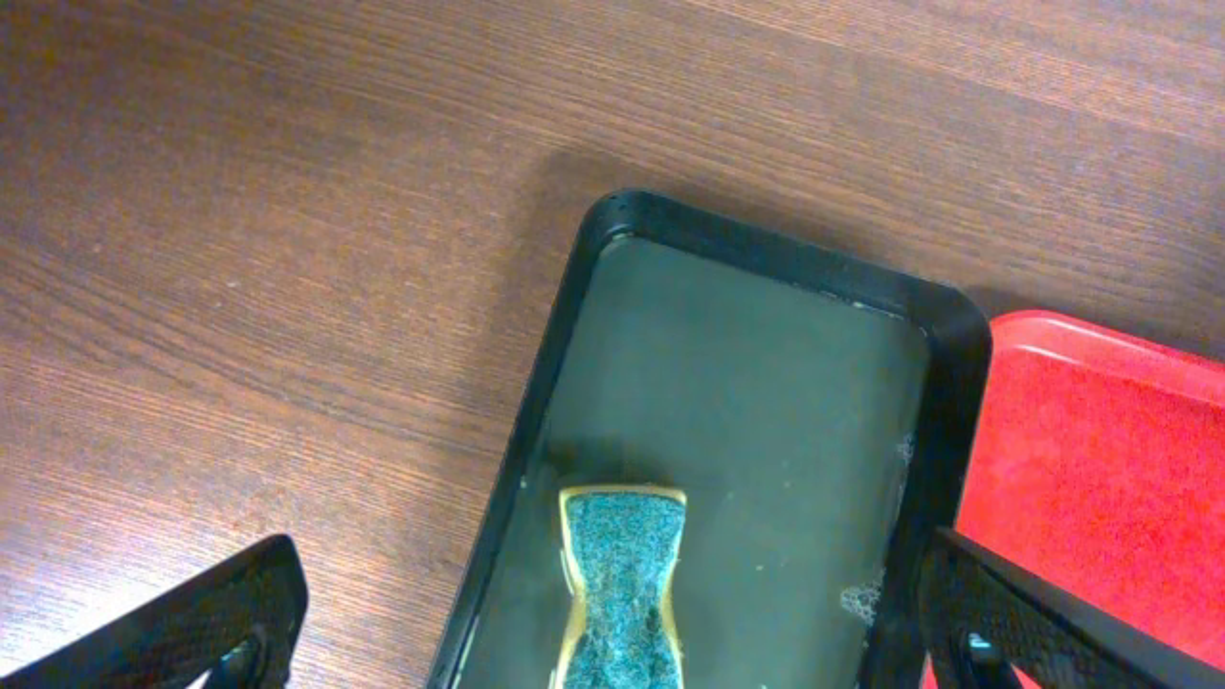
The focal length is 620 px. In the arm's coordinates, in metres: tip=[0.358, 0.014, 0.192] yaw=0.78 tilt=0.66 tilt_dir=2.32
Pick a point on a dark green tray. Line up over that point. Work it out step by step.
Dark green tray: at (768, 383)
Spot straight below the gripper: (600, 508)
Error right in the image ≈ 0.081 m
Error up in the image ≈ 0.058 m
Image right, in the arm's axes = (cos(yaw), sin(yaw)) = (cos(0.78), sin(0.78)) = (0.711, 0.703)
Image up, in the arm's axes = (-sin(yaw), cos(yaw)) = (-0.703, 0.711)
Move = error right × image right + error up × image up = 0.081 × (0.711, 0.703) + 0.058 × (-0.703, 0.711) = (0.017, 0.098) m
Target = tip + move = (0.358, 0.014) + (0.017, 0.098) = (0.375, 0.112) m
Length of the move = √(0.017² + 0.098²) = 0.099 m
Lined up already (within 0.02 m)? 0.099 ≥ 0.02, so no
